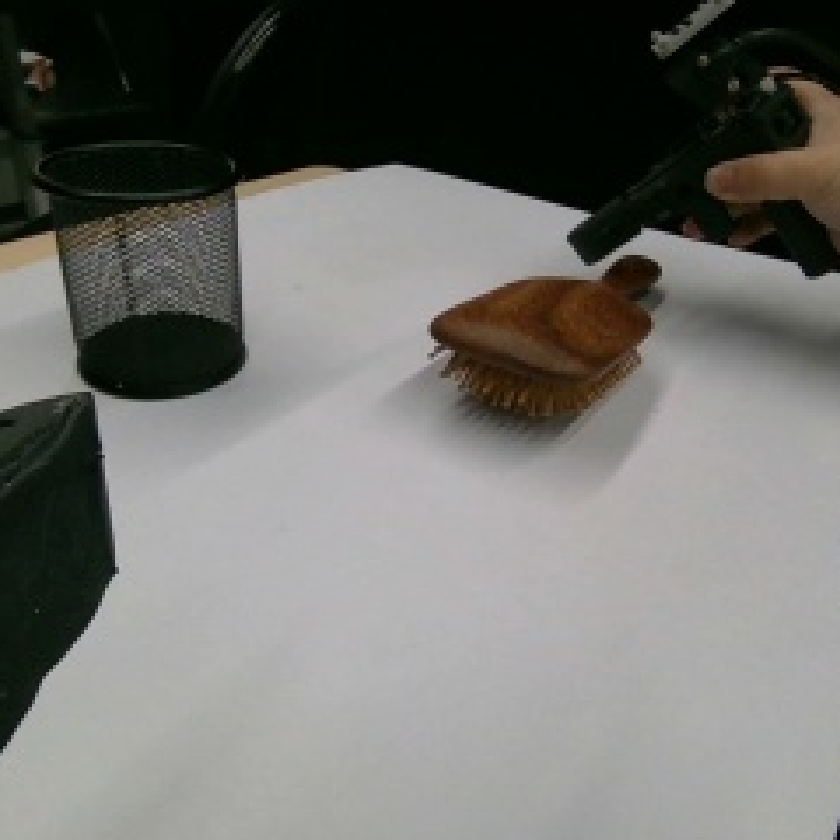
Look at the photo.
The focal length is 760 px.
Once the image is turned upside down by a half-turn rotation, is the wooden paddle hairbrush seen at (540, 341) on the left or right of the cup seen at (145, 215)?
left
To move the view from the cup seen at (145, 215) over to the wooden paddle hairbrush seen at (540, 341), should the camera pan right or left?
right
